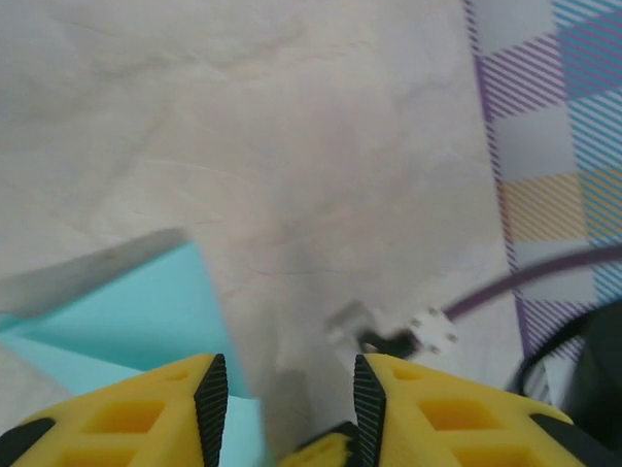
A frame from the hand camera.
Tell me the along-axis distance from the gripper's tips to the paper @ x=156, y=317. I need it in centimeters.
8.1 centimeters.

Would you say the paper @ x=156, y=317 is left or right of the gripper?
Left.

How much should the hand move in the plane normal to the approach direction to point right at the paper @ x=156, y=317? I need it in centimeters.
Left 6.1 centimeters; down 5.0 centimeters.

